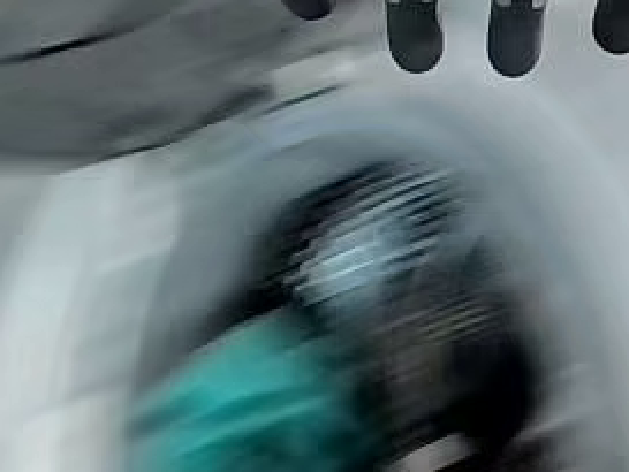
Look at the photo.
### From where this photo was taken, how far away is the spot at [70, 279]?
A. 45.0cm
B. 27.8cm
A.

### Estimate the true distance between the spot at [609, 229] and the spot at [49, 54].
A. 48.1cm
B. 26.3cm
B.

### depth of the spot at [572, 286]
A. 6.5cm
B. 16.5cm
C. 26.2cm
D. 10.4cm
C.

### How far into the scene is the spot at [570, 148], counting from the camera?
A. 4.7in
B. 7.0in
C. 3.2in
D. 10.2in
D.

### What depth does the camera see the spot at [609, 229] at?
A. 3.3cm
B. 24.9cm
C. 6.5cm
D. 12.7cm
B.

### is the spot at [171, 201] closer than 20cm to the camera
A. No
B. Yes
A.

